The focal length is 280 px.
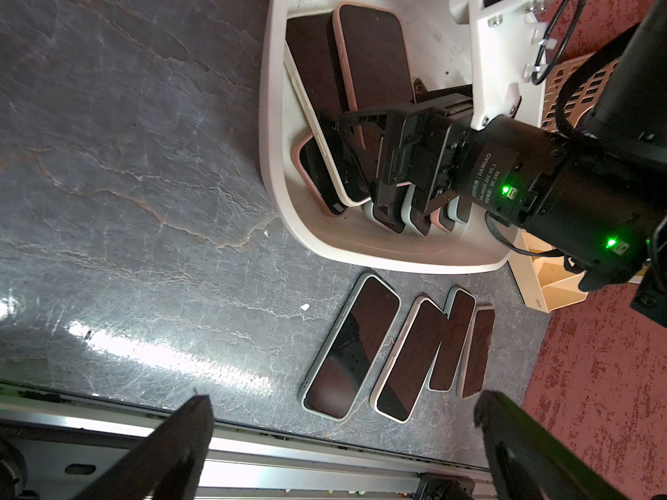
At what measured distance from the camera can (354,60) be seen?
24.2 centimetres

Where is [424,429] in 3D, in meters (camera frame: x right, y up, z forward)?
(0.144, -0.264, 0.436)

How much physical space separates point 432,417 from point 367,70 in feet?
1.531

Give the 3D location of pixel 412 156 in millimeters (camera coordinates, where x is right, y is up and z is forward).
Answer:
(54, 60, 190)

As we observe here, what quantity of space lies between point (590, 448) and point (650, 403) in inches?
6.00

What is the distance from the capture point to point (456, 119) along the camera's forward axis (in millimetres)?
172

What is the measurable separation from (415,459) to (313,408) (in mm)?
257

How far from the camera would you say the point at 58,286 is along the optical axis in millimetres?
178

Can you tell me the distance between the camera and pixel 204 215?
0.714 ft

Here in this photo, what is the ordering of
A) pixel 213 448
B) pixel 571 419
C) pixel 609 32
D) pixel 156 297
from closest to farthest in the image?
pixel 156 297 < pixel 213 448 < pixel 609 32 < pixel 571 419

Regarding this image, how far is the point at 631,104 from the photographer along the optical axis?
12.1 centimetres

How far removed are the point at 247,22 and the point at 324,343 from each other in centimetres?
27.5

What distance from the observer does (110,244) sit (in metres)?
0.189

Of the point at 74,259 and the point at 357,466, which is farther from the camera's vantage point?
the point at 357,466

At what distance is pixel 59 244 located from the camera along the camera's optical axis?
0.577 ft

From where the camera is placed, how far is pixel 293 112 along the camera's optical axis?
0.242 meters

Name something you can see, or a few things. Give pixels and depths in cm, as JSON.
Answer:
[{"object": "pink-cased phone", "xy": [377, 69], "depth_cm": 25.2}]

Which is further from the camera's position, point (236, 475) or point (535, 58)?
point (236, 475)
